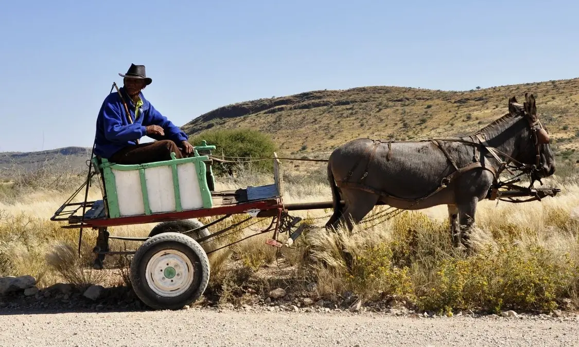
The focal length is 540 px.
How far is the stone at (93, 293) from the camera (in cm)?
669.1
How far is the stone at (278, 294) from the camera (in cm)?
651.2
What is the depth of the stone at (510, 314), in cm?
552.0
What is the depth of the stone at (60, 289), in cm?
707.0
